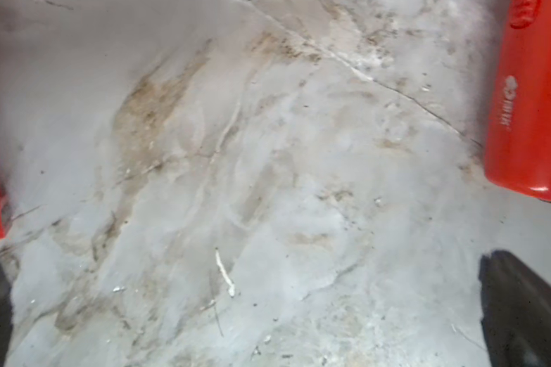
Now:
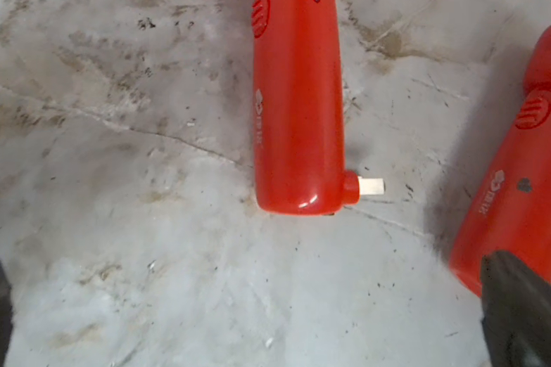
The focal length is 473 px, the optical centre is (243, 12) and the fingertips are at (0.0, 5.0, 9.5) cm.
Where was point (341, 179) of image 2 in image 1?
out of view
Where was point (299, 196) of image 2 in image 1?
[530, 180]
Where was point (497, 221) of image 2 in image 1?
out of view
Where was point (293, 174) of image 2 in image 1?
[530, 160]
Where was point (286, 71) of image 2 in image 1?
[543, 65]
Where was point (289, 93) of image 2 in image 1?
[542, 86]
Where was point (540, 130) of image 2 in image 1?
out of view
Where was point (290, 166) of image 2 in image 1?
[529, 152]
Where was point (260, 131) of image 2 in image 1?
[507, 114]
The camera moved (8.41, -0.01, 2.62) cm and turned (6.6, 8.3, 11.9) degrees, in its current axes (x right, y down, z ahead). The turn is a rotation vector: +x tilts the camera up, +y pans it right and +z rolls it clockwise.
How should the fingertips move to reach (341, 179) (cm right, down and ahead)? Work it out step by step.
Match in image 1: out of view, so can't triangulate
Depth by eye ≈ 18.0 cm
Right of the camera ≈ 3.7 cm
Down from the camera ≈ 6.0 cm
Offset = (right, down, depth) - fingertips = (3.7, 6.0, 18.0) - (0.0, 5.0, 9.5) = (3.7, 1.0, 8.5) cm
Between the fingers? no
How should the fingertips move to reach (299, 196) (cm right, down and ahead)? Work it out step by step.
Match in image 1: (530, 180)
Lens distortion: small
Without the rotation = (530, 180) rotated by (-6.6, -8.3, -11.9) degrees = (485, 173)
Shift in x = 485 - 299 = 186 px
Pixels from centre = 485 - 243 = 242 px
Depth = (focal length · move right - pixels from centre · move ahead) / shift = (473 · 8.41 - 242 · 2.62) / 186 = (3977.93 - 634.04) / 186 = 3343.89 / 186 = 18.0 cm
Right of the camera ≈ 2.1 cm
Down from the camera ≈ 6.6 cm
Offset = (right, down, depth) - fingertips = (2.1, 6.6, 18.0) - (0.0, 5.0, 9.5) = (2.1, 1.6, 8.5) cm
Between the fingers? no
